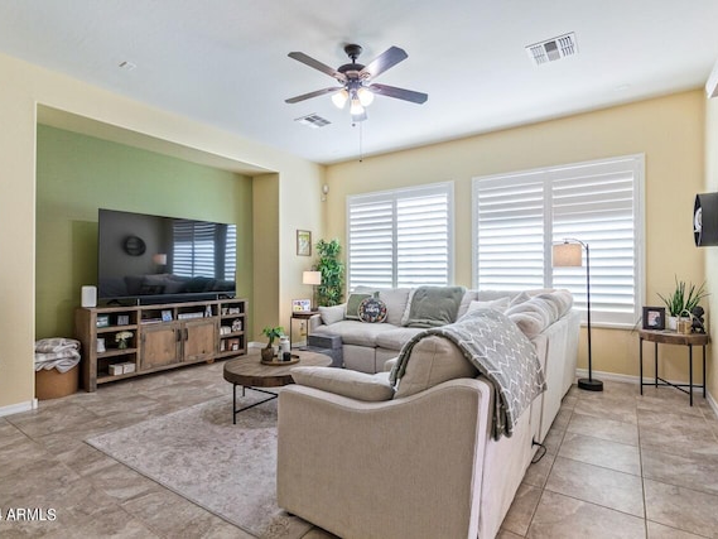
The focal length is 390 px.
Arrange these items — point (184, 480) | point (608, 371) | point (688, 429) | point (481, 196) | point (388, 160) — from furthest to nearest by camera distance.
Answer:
1. point (388, 160)
2. point (481, 196)
3. point (608, 371)
4. point (688, 429)
5. point (184, 480)

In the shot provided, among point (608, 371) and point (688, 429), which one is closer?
point (688, 429)

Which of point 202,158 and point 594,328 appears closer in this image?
point 594,328

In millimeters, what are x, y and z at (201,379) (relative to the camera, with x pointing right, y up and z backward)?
(-1757, -1228, -4427)

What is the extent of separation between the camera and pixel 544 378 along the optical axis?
2291 mm

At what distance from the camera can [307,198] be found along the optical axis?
20.8ft

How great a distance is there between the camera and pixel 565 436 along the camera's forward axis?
2.83 metres

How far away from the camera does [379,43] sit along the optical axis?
3.03 m

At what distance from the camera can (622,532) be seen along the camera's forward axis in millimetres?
1777

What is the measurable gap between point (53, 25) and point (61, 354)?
2777 millimetres

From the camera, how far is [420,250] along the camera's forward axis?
18.3 ft

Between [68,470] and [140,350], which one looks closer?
[68,470]

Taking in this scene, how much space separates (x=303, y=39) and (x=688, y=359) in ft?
15.0

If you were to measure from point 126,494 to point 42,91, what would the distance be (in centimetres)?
346

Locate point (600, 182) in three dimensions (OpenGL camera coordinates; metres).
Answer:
(2.66, 0.96, -4.23)

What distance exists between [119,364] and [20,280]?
1.32 meters

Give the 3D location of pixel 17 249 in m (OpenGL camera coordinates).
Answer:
(-2.91, 0.17, -3.42)

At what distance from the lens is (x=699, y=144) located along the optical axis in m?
3.74

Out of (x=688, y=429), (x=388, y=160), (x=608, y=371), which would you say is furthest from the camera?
(x=388, y=160)

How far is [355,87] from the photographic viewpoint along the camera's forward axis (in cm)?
312

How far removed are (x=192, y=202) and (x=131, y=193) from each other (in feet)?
2.59

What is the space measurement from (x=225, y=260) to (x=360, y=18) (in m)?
3.65

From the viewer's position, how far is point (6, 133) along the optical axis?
337 centimetres
